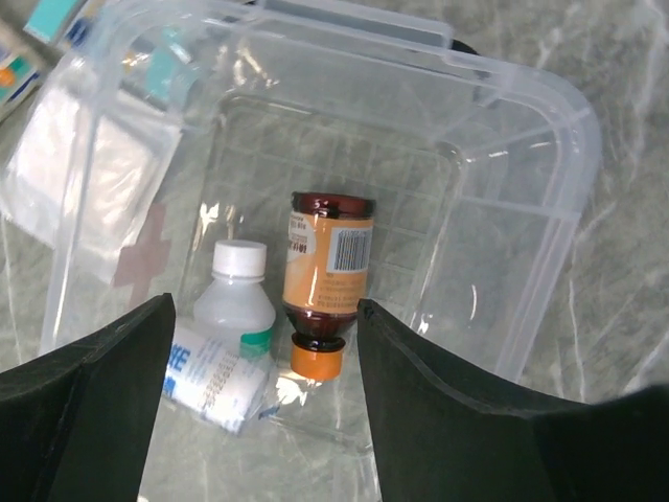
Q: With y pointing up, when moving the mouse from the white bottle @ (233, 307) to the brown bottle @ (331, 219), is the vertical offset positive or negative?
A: positive
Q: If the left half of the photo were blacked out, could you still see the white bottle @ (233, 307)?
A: no
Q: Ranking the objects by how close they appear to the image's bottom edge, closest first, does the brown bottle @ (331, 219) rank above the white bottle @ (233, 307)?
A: no
